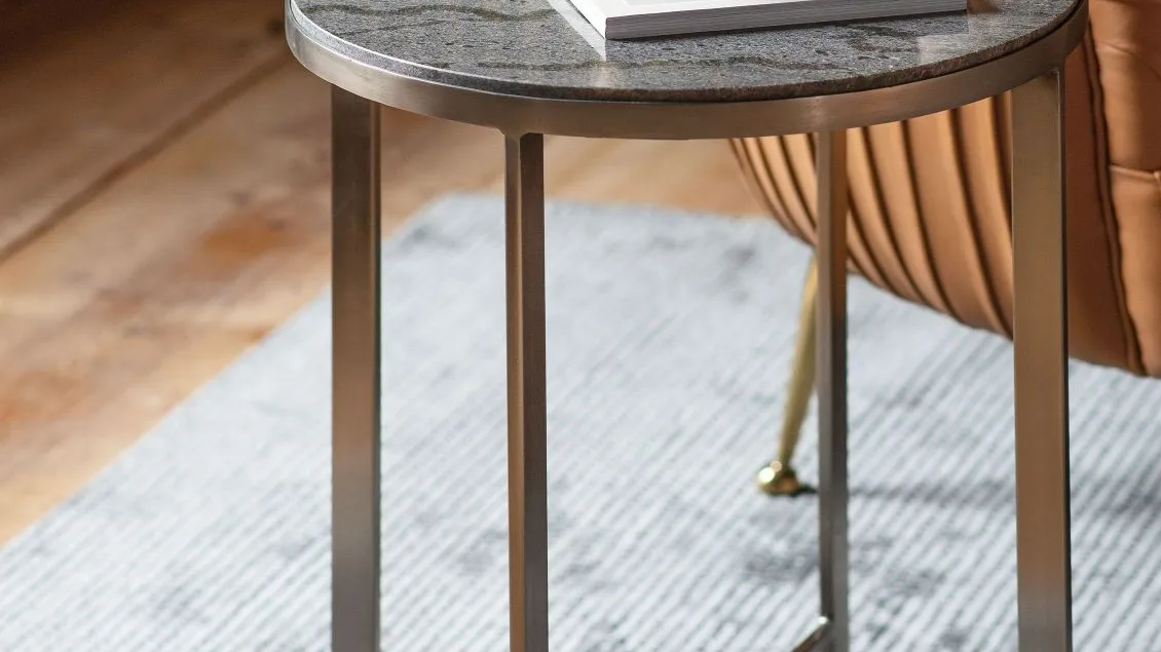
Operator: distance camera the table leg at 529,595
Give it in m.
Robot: That's 1.97 m.
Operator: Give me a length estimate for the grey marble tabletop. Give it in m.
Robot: 0.41 m or so.
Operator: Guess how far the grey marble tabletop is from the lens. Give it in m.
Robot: Looks like 1.86 m.
